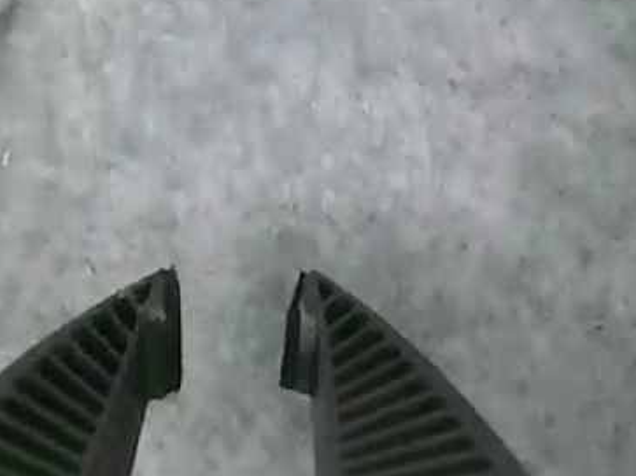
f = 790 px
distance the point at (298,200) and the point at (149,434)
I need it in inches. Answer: Around 2.1 inches.
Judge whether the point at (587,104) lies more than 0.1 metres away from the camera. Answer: yep
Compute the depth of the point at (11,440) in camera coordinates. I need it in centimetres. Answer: Maybe 9.1 centimetres.
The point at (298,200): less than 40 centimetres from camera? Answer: yep
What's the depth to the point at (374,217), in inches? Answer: Estimated at 6.2 inches.
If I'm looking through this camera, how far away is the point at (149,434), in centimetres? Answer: It's 15.0 centimetres away.
